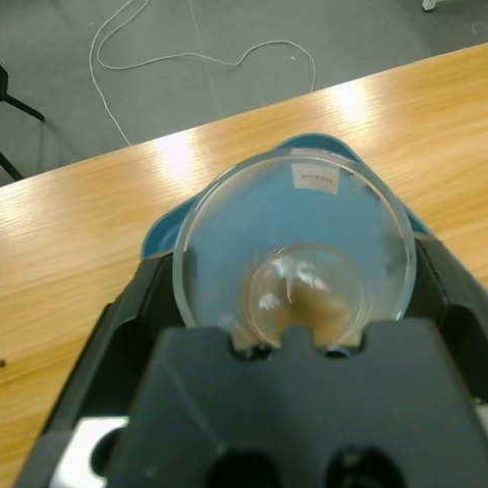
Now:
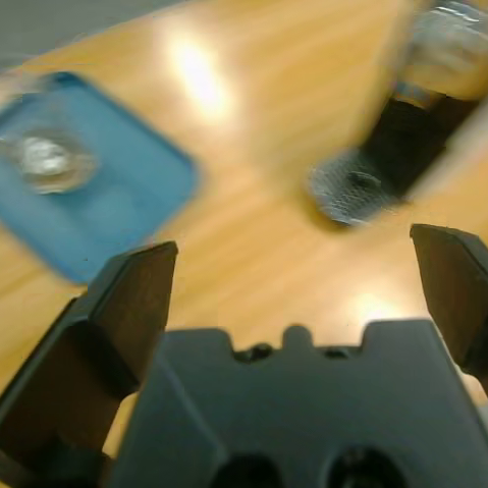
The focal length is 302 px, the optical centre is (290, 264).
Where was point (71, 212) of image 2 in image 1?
hidden
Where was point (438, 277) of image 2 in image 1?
on the gripper
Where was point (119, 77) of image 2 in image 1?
[410, 157]
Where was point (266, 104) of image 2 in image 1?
out of view
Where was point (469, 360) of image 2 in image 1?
on the gripper
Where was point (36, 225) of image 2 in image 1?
hidden
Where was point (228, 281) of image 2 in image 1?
out of view
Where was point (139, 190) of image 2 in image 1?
hidden
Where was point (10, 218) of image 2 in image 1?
hidden
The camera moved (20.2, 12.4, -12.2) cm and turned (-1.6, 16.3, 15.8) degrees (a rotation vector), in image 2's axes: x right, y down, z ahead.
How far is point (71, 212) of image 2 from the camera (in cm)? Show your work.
Same point in image 1: hidden, so can't triangulate
Depth by eye ≈ 30.1 cm
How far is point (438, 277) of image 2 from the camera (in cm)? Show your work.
Same point in image 1: it moves with the camera, so can't triangulate
Depth by eye ≈ 10.0 cm
